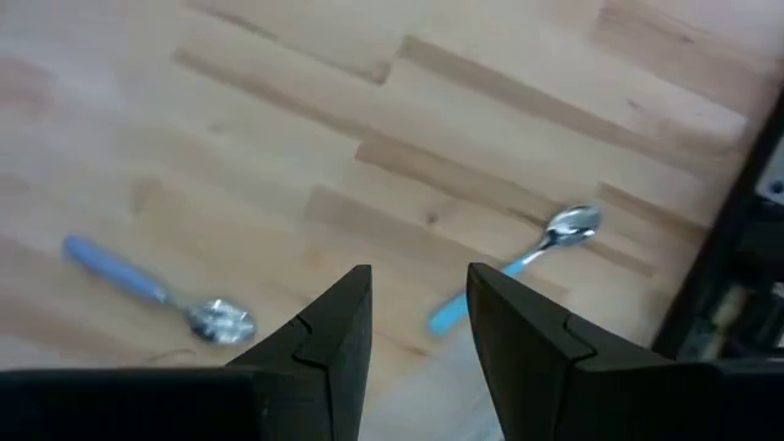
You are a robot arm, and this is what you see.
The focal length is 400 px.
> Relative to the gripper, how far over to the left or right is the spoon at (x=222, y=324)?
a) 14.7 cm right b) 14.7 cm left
b) 14.7 cm left
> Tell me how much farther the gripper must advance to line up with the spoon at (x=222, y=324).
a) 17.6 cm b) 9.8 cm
a) 17.6 cm
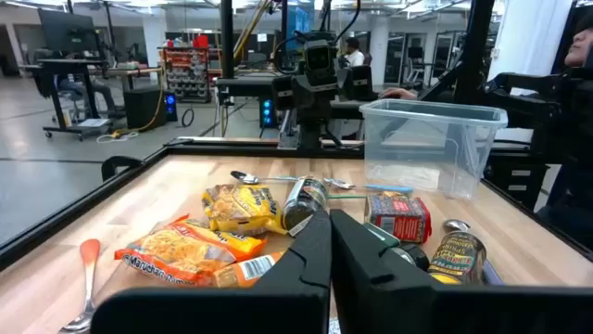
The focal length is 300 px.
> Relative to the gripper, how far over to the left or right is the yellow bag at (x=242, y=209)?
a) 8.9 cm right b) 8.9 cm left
b) 8.9 cm left
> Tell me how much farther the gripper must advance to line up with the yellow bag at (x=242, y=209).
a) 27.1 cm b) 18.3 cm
a) 27.1 cm
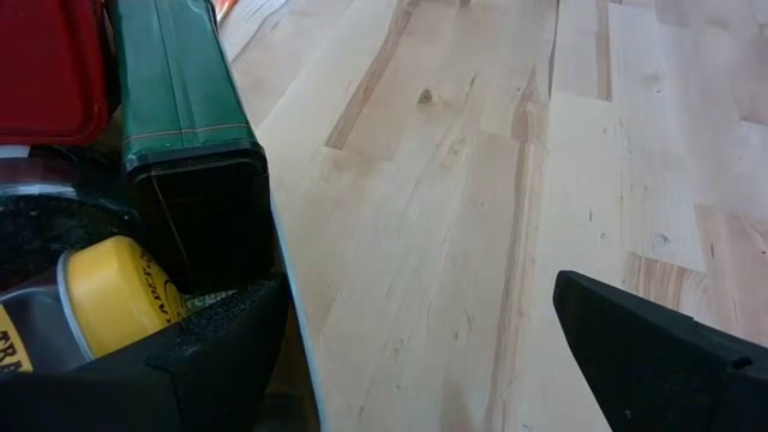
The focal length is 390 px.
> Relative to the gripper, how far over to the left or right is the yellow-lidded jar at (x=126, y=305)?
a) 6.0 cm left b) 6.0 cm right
a) 6.0 cm left
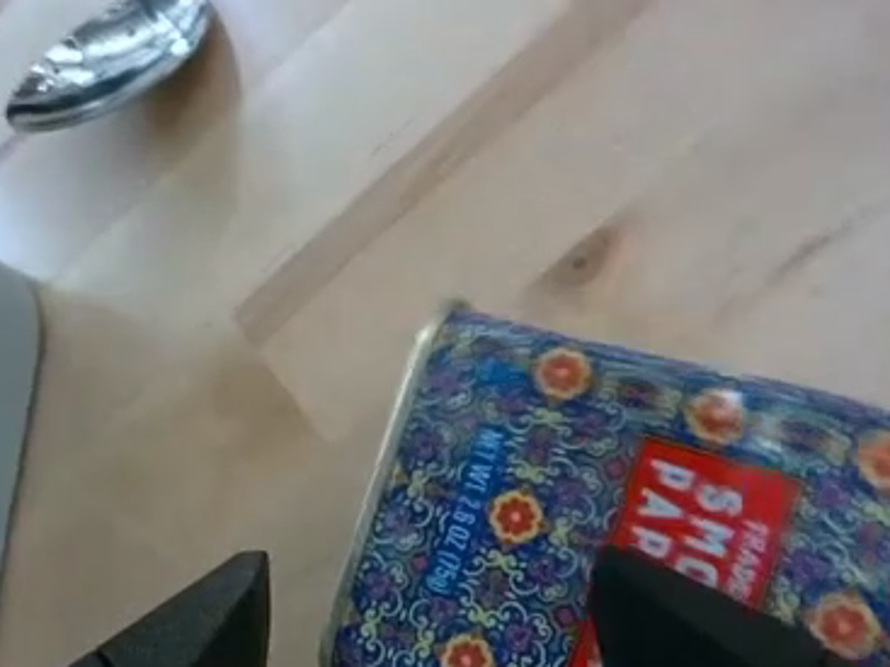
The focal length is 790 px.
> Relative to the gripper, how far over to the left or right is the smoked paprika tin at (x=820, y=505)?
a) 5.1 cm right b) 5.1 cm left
a) 5.1 cm right
